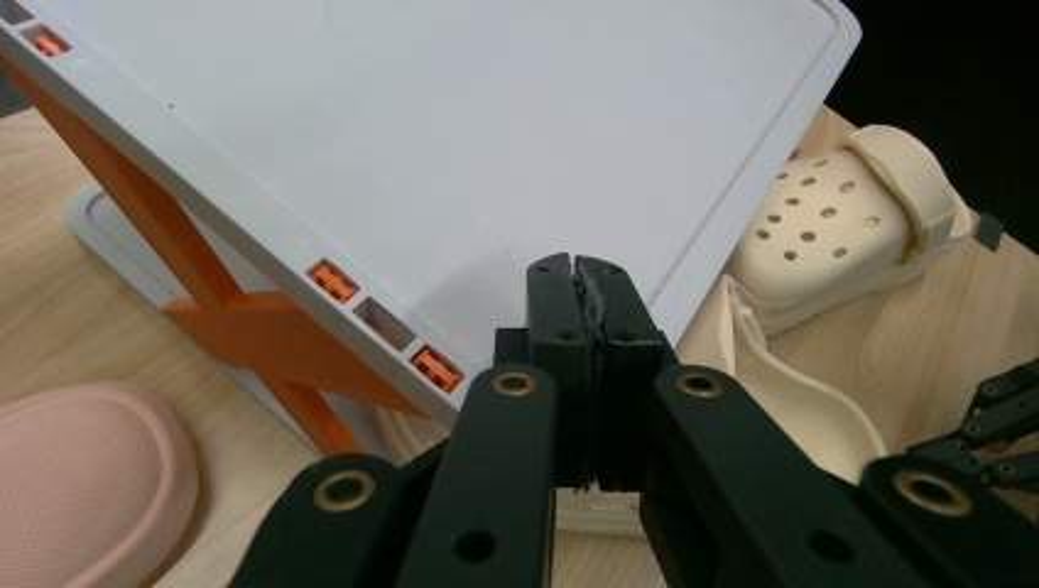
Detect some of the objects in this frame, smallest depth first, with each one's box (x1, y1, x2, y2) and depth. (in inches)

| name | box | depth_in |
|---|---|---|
| pink slipper | [0, 382, 198, 588] | 7.5 |
| cream clog | [725, 125, 973, 336] | 12.1 |

